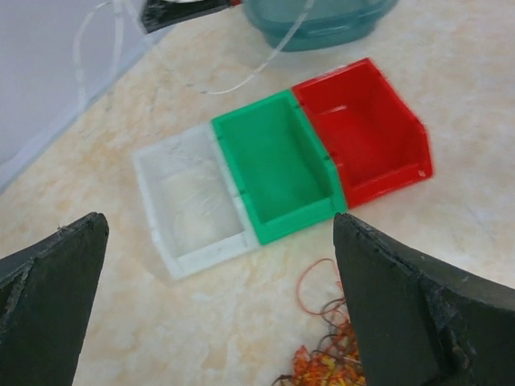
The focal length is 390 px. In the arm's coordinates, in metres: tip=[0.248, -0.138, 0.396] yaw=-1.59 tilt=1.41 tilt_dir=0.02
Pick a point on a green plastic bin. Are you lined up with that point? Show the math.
Green plastic bin: at (280, 163)
Where the gripper would land, going straight down: (301, 346)
Offset right in the picture ~ -0.003 m
Offset up in the picture ~ 0.249 m
Picture right, in the arm's axes = (cos(yaw), sin(yaw)) = (cos(-1.59), sin(-1.59)) = (-0.019, -1.000)
Picture up, in the arm's axes = (-sin(yaw), cos(yaw)) = (1.000, -0.019)
Move = offset right * picture right + offset up * picture up = -0.003 * (-0.019, -1.000) + 0.249 * (1.000, -0.019) = (0.249, -0.002) m
New position = tip + move = (0.248, -0.138) + (0.249, -0.002) = (0.497, -0.140) m
Distance to move = sqrt(0.249**2 + (-0.002)**2) = 0.249 m
Lined up (within 0.02 m)? 0.249 >= 0.02, so no
